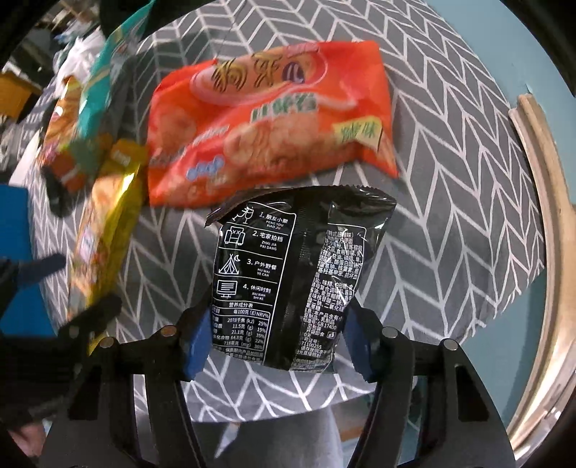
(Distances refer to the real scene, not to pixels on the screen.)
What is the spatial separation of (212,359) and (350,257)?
0.358 feet

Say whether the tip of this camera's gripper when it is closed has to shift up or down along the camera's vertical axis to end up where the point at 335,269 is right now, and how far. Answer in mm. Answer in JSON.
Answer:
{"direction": "up", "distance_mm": 21}

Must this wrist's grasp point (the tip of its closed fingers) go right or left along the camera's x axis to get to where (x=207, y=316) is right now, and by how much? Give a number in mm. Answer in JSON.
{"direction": "left", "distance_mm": 33}

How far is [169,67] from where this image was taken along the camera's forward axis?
0.127 m

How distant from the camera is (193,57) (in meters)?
0.124

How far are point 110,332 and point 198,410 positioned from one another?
0.098 meters

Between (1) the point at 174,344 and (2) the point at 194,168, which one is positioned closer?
(1) the point at 174,344

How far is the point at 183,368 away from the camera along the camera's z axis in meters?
0.060

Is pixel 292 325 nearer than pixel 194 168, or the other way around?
pixel 292 325

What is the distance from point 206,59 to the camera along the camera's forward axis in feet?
0.408

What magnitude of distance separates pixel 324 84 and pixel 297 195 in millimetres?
79

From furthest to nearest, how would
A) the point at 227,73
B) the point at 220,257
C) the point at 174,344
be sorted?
the point at 227,73, the point at 220,257, the point at 174,344

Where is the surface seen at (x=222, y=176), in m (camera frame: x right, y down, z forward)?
(-0.032, -0.032, 0.120)

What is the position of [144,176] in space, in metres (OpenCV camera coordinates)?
(-0.091, -0.038, 0.128)

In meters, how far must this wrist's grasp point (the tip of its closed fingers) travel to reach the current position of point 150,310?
0.092

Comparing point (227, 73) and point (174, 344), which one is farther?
point (227, 73)

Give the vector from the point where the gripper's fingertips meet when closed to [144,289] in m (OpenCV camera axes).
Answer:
(-0.095, 0.002, 0.001)

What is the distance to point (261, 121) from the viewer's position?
0.115m

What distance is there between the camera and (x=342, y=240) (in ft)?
0.312

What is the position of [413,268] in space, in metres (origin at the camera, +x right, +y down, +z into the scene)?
(0.079, 0.021, 0.113)

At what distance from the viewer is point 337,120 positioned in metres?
0.112

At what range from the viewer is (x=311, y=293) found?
0.095m

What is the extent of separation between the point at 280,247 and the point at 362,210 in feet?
0.135

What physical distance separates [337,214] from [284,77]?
9.5cm

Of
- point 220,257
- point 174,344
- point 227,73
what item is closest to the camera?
point 174,344

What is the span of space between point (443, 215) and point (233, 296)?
0.129m

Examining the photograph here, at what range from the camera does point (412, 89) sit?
0.362ft
